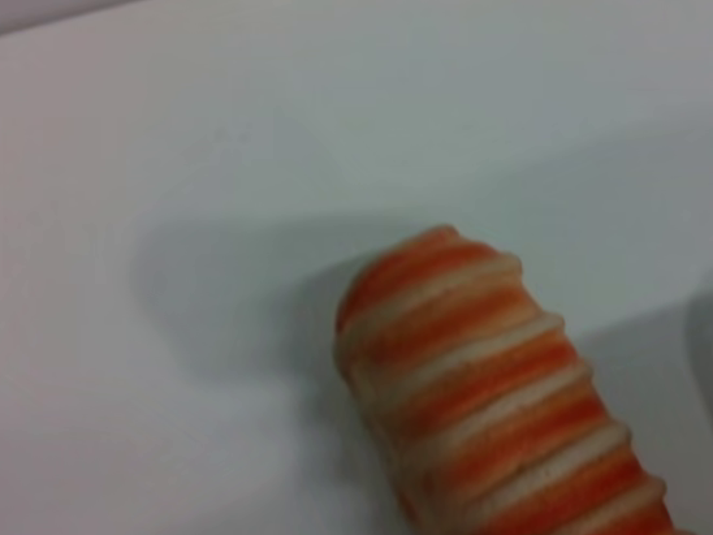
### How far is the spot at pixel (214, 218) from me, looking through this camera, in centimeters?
I'd estimate 26.2 cm.

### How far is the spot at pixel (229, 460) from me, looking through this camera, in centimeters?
I'd estimate 23.2 cm.

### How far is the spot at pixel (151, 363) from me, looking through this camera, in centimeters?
I'd estimate 24.2 cm.

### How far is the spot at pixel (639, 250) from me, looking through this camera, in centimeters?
I'd estimate 26.3 cm.

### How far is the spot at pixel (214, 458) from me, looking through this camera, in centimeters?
I'd estimate 23.2 cm.

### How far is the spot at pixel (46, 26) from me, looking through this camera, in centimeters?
I'd estimate 28.8 cm.

